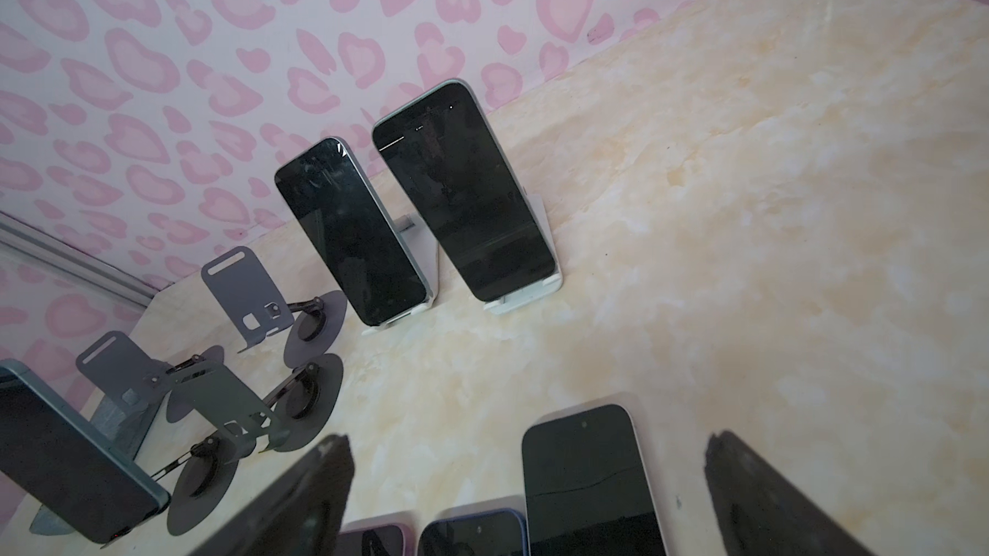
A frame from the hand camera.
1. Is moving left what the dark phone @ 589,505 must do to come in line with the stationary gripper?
yes
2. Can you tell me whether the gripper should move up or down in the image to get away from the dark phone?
up
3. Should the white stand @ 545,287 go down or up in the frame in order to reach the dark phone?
down
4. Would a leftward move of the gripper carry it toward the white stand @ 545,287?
no
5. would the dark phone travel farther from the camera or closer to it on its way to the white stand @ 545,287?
farther
